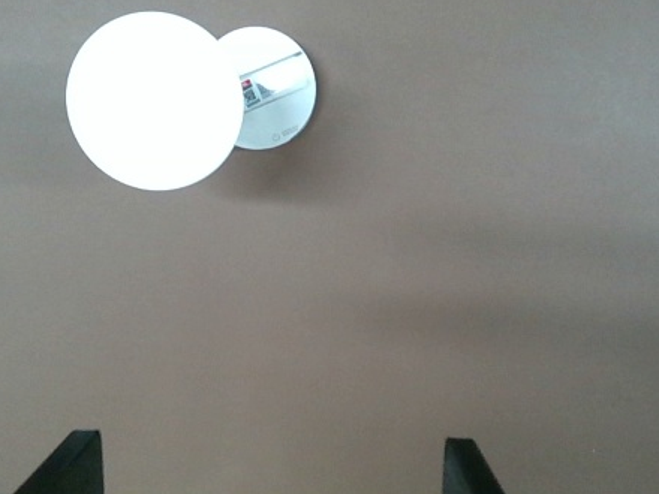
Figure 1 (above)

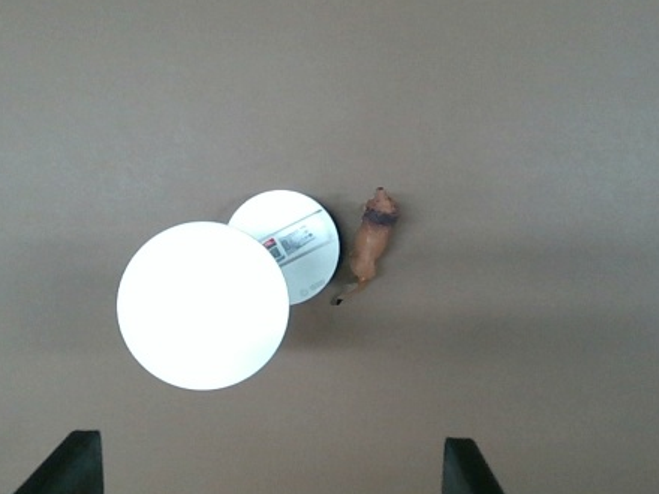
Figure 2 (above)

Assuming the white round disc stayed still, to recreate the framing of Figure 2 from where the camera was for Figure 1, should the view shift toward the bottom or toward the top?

toward the top

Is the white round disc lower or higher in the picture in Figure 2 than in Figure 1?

lower

